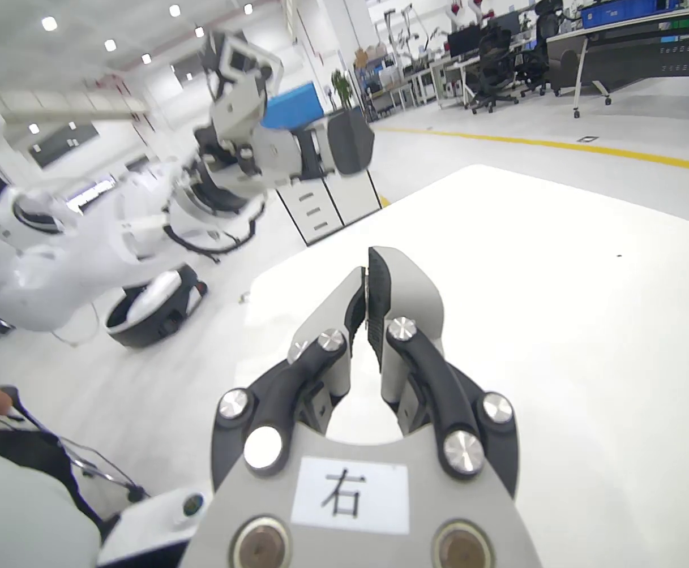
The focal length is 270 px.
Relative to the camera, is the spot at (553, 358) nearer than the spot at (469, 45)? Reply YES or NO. YES
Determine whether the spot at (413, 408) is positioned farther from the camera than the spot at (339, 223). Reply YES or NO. NO
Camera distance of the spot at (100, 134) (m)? 4.44 meters
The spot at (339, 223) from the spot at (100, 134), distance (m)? 5.36 meters
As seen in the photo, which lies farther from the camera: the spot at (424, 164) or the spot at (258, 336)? The spot at (424, 164)
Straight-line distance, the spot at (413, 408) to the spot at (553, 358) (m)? 0.23 meters
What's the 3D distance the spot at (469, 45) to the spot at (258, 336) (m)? 5.24 meters
